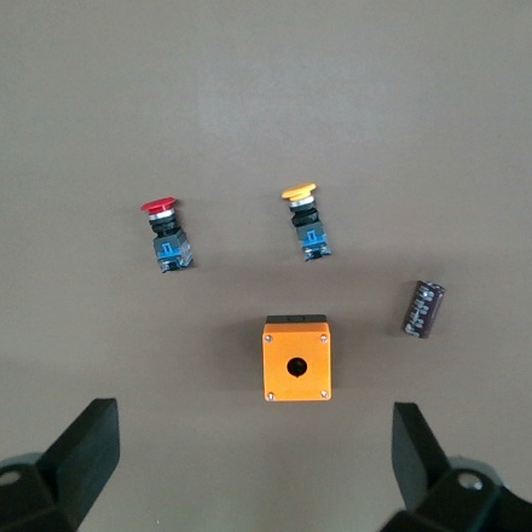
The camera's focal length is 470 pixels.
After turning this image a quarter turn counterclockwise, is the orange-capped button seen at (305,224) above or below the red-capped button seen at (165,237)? Above
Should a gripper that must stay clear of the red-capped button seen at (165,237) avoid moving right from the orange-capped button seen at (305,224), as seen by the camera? No
